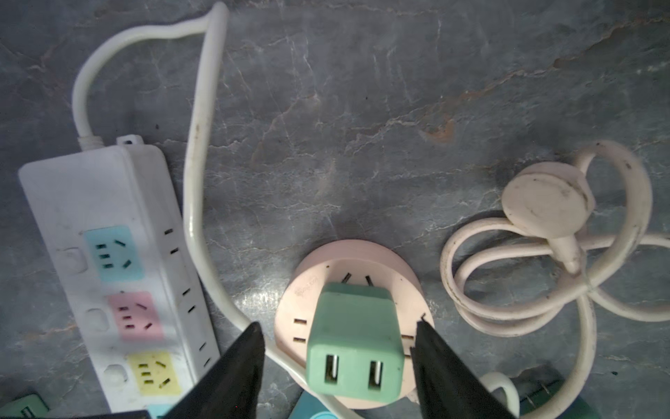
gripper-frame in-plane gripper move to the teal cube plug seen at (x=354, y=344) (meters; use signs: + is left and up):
[-0.007, -0.002]
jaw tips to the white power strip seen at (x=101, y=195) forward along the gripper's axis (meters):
0.067
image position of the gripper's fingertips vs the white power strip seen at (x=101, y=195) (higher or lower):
lower
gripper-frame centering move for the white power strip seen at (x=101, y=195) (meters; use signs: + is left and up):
[0.145, 0.028]
